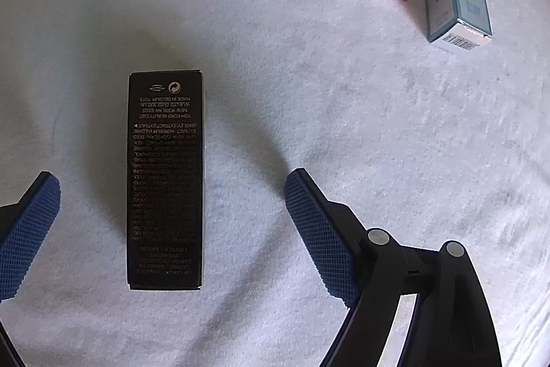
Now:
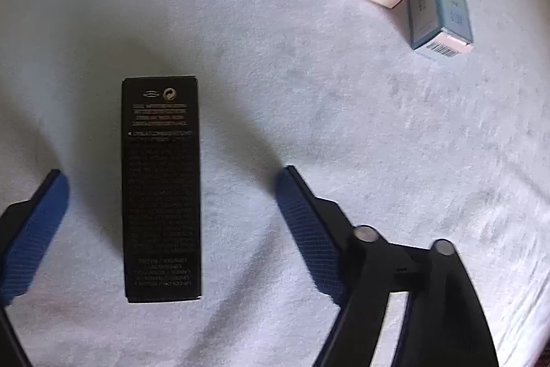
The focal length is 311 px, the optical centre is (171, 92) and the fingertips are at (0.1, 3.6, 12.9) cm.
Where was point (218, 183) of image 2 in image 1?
[226, 175]
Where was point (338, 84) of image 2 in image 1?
[350, 78]
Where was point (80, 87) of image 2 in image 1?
[94, 82]
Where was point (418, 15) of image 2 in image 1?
[434, 7]
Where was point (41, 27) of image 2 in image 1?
[57, 26]
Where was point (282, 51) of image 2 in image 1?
[292, 45]
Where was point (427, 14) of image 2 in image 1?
[443, 5]
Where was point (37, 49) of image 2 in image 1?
[53, 47]
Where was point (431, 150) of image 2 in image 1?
[448, 146]
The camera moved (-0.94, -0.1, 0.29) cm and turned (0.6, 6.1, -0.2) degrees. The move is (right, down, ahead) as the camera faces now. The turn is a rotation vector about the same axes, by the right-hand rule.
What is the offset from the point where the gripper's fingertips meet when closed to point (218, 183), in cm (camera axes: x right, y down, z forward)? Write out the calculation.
Match in image 1: (226, 175)
Lens distortion: small
With the camera's turn undone = (226, 175) rotated by (-0.6, -6.1, 0.2) degrees = (192, 178)
Disparity in x = 192 - 218 = -26 px
Pixels from centre = 192 - 171 = 21 px
Depth = (focal length * move right - pixels from centre * move ahead) / disparity = (311 * (-0.94) - 21 * 0.29) / (-26) = (-292.34 - 6.09) / (-26) = -298.43 / (-26) = 11.5 cm
Right of the camera = (x - centre x) * depth / focal length = (218 - 171) * 11.5 / 311 = 1.7 cm
Down from the camera = (y - centre y) * depth / focal length = (183 - 92) * 11.5 / 311 = 3.4 cm
From the fingertips = (right, down, depth) - fingertips = (1.7, 3.4, 11.5) - (0.1, 3.6, 12.9) = (1.6, -0.2, -1.4) cm
Is that point where the fingertips would close? yes
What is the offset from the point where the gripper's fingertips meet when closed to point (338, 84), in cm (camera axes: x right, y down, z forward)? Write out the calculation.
Match in image 1: (350, 78)
Lens distortion: too large to triangulate
Depth by eye ≈ 12.1 cm
Right of the camera ≈ 7.2 cm
Down from the camera ≈ -0.3 cm
From the fingertips = (right, down, depth) - fingertips = (7.2, -0.3, 12.1) - (0.1, 3.6, 12.9) = (7.1, -3.9, -0.8) cm
Is that point where the fingertips would close? no
